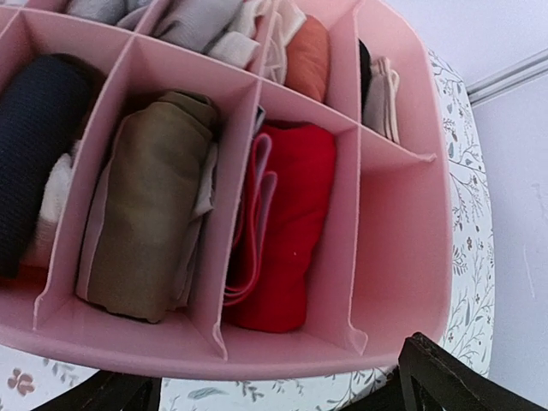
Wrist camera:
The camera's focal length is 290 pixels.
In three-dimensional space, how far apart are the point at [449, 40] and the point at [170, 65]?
462 millimetres.
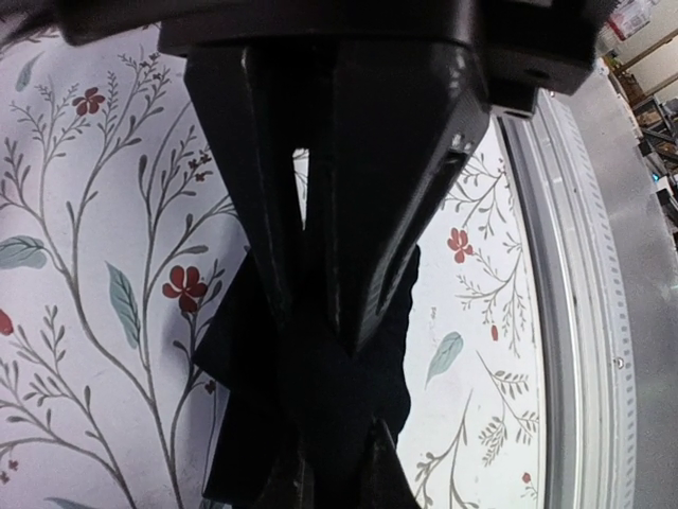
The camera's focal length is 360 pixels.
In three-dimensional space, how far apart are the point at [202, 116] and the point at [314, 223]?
37 millimetres.
